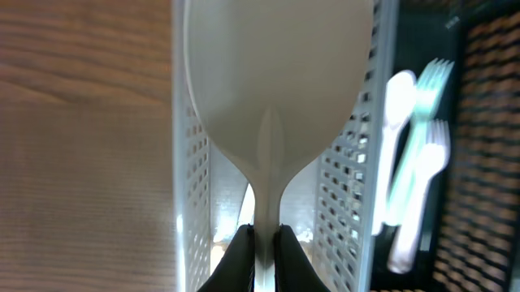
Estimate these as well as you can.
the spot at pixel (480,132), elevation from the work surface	3.4cm
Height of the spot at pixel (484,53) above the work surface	2.8cm
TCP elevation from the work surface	15.2cm
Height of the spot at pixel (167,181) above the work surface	0.0cm
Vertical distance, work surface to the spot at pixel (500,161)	5.3cm
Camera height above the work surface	24.1cm
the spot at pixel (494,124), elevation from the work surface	4.4cm
